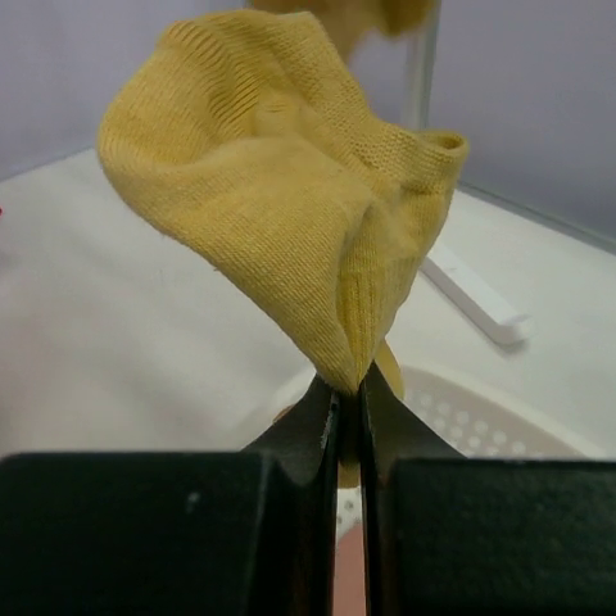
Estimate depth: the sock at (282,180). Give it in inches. Around 3.5 in.
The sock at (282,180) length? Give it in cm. About 7.0 cm, I think.
